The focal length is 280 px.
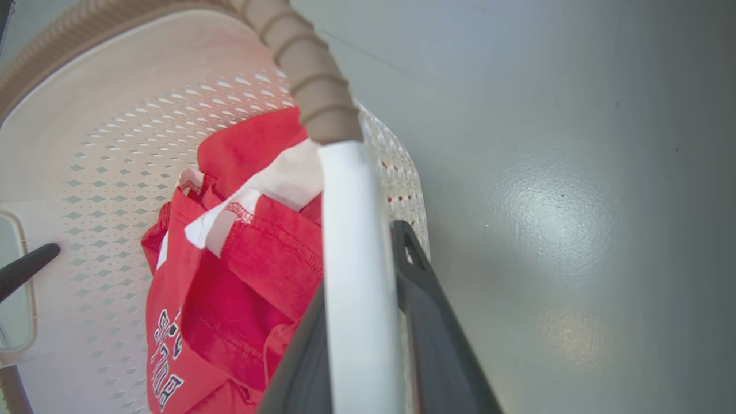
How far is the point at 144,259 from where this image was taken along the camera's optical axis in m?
0.238

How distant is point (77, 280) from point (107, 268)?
0.066 feet

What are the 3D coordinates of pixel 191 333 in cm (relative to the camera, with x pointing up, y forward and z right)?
(-6.0, 13.1, -8.4)

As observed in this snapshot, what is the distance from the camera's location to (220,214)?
13.1 centimetres

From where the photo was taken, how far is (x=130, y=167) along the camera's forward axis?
20.7 cm

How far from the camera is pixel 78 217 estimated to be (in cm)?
20.3

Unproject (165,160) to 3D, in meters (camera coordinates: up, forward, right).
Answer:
(0.036, 0.216, -0.159)

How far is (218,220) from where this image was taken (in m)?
0.131

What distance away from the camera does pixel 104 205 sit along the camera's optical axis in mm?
213

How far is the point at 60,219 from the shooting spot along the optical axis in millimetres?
195

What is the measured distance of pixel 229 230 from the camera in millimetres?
131

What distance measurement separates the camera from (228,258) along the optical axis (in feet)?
0.430

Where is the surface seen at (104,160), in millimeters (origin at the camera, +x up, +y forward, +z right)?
(33, 193, -188)
